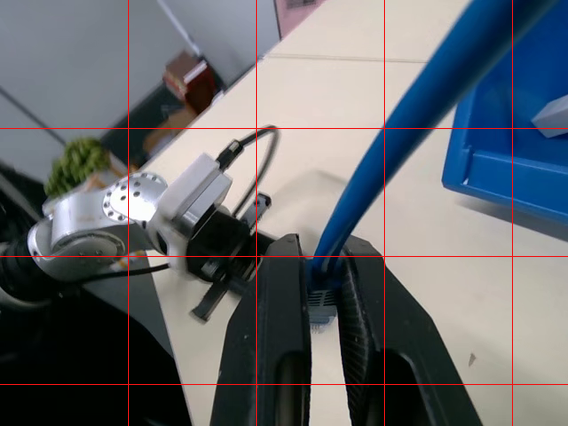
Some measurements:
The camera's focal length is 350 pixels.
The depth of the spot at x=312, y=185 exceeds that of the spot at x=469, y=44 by 12.3 inches.
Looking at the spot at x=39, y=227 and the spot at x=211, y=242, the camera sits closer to the spot at x=211, y=242.
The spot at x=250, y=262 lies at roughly 10.6 inches from the camera.
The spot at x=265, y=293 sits 2.7 inches from the camera.
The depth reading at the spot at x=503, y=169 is 7.5 inches.
